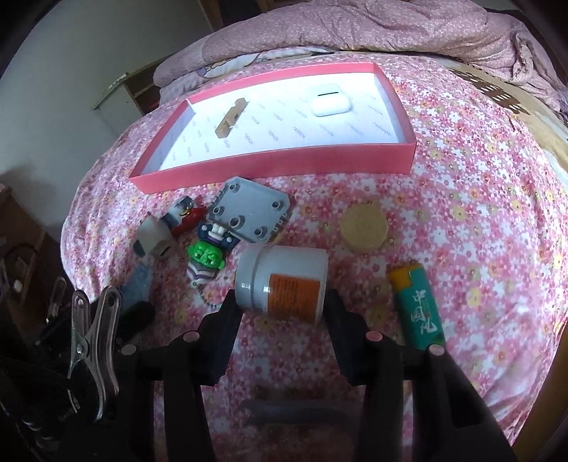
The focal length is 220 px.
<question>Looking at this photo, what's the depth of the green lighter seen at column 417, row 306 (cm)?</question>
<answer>roughly 10.2 cm</answer>
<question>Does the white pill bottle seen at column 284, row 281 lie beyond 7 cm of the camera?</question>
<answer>yes</answer>
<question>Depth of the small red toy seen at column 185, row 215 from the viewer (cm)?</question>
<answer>roughly 16.8 cm</answer>
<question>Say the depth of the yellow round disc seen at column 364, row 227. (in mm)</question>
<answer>roughly 130 mm</answer>
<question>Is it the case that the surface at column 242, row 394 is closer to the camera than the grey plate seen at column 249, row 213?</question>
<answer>yes</answer>
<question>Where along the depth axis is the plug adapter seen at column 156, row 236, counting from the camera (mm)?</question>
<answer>roughly 157 mm</answer>
